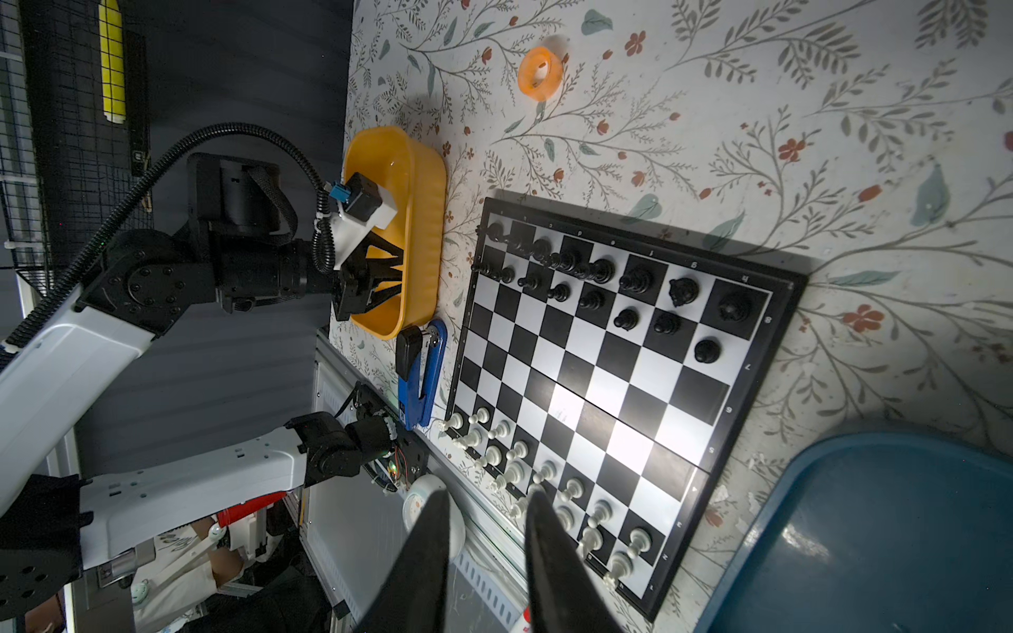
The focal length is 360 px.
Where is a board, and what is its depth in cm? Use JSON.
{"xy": [610, 401], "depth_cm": 30.7}
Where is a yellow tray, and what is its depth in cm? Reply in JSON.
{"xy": [388, 156], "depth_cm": 50.7}
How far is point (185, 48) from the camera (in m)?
0.495
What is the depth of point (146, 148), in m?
0.398
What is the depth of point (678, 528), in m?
0.275
